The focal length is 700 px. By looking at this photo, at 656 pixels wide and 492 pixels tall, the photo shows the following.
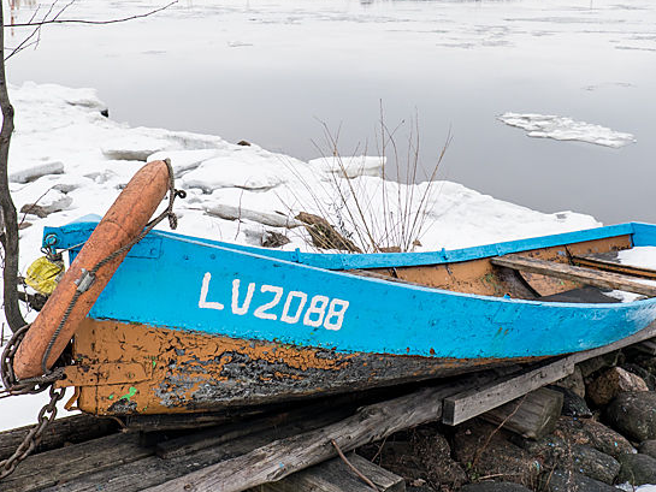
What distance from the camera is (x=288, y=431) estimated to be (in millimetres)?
3123

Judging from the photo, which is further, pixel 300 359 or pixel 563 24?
pixel 563 24

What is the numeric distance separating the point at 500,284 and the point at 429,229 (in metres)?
2.24

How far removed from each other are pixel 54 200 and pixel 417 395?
17.1 ft

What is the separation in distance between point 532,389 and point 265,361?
5.67 ft

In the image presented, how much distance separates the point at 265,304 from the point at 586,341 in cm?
217

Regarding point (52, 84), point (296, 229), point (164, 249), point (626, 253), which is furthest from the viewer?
point (52, 84)

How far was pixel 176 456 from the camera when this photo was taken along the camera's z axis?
2821 millimetres

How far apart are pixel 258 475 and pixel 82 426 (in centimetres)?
87

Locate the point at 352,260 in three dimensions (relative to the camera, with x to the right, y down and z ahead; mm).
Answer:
(137, 83, 3985)

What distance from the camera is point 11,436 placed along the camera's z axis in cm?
288

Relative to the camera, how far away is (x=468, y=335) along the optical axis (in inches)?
130

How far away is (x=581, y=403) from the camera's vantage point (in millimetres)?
4305

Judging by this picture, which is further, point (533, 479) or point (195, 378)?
point (533, 479)

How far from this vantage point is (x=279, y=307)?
2.80 metres

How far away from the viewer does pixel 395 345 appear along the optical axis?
10.3 feet

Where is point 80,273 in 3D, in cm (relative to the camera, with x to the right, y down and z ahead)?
(-84, 9, 236)

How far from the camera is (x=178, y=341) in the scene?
269cm

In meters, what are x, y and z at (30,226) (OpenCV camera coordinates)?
(-2.74, -0.18, 6.40)

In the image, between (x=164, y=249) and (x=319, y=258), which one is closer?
(x=164, y=249)

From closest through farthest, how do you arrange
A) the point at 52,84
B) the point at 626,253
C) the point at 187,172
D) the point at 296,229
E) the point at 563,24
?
the point at 626,253, the point at 296,229, the point at 187,172, the point at 52,84, the point at 563,24

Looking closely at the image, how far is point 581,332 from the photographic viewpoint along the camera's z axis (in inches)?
153

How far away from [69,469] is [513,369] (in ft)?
7.75
